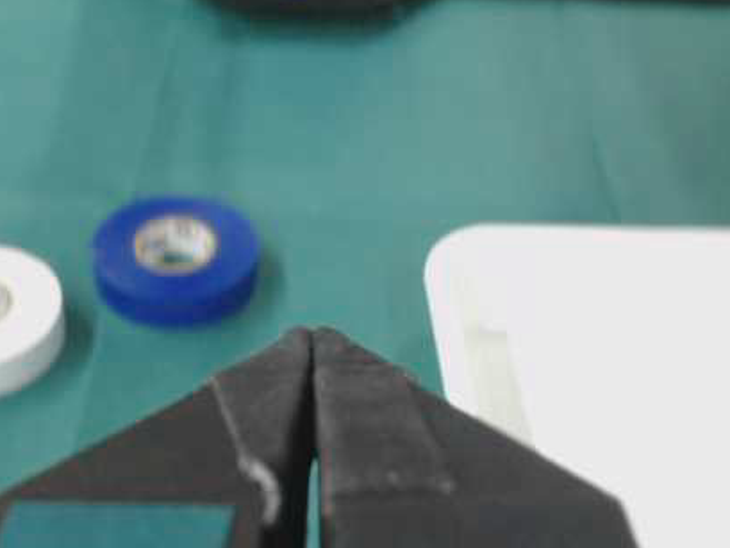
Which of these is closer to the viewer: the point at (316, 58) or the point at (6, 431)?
point at (6, 431)
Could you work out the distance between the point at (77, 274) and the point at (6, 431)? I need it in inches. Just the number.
3.8
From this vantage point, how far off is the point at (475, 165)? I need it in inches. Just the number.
24.0
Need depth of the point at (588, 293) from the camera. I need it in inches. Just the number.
19.7
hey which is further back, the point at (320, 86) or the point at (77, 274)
point at (320, 86)
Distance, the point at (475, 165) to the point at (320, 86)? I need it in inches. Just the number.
4.3
